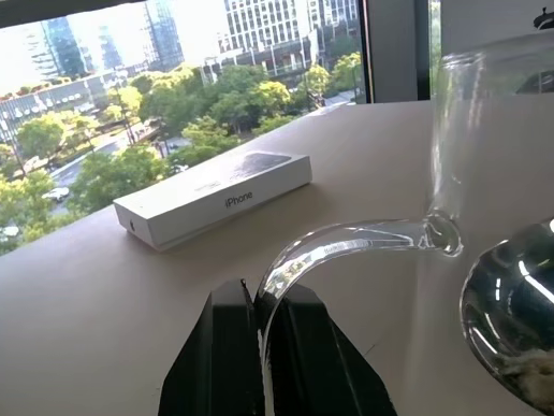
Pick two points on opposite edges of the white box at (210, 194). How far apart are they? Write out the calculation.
Real span ≈ 18.3 cm
Endpoints: (127, 230), (303, 155)
Span in the image = √((303 − 127)² + (230 − 155)²) = 191 px
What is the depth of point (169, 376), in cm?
7.1
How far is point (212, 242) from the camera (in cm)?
34.9
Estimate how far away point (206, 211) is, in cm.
36.0
